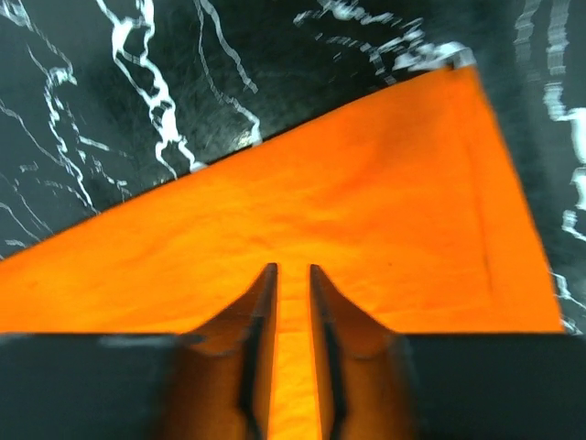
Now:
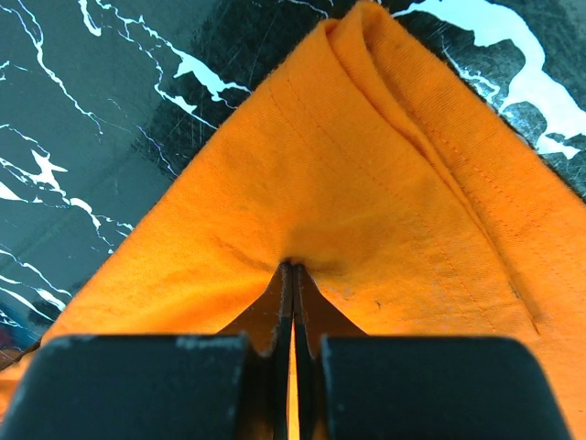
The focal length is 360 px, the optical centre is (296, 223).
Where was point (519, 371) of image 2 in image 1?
on the gripper
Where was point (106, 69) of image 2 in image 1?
out of view
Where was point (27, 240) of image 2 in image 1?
out of view
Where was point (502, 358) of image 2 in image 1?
on the gripper
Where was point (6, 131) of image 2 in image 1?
out of view
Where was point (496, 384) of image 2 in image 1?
on the gripper
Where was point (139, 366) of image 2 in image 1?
on the gripper
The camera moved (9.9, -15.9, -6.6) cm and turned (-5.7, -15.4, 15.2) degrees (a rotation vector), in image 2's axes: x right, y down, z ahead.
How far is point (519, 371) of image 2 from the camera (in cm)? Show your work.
Same point in image 1: it moves with the camera, so can't triangulate
Depth by eye: about 3.2 cm
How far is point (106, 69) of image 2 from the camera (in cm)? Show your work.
Same point in image 1: out of view, so can't triangulate
Depth by eye: about 11.2 cm
